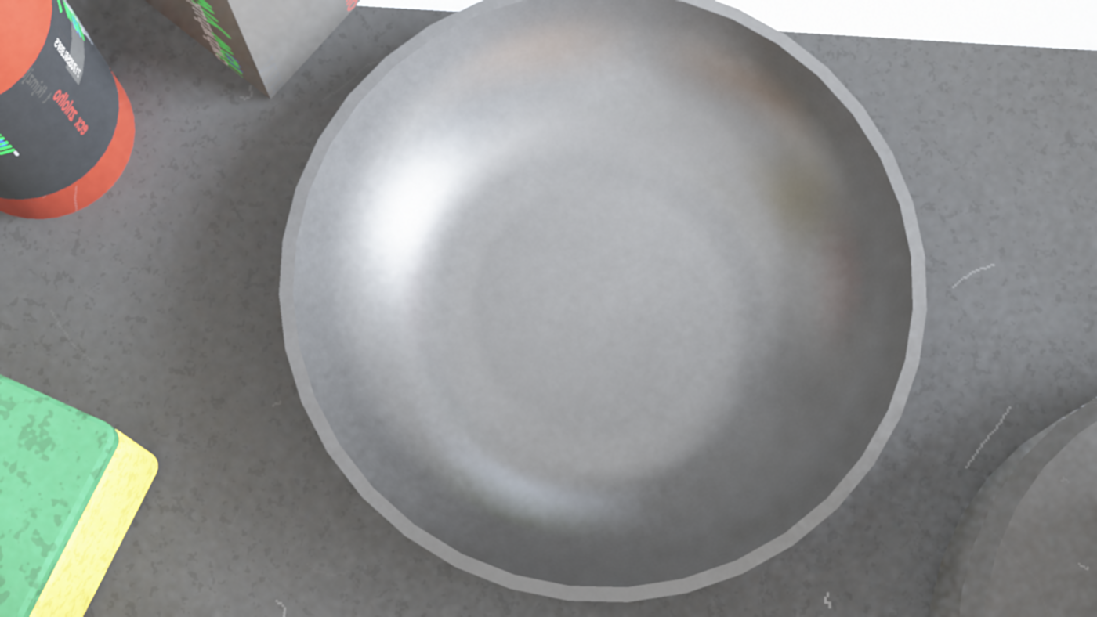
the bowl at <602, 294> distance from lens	374mm
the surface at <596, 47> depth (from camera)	375mm
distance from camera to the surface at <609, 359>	370mm
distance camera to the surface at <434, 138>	374mm
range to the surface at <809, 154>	370mm
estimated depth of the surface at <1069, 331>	377mm
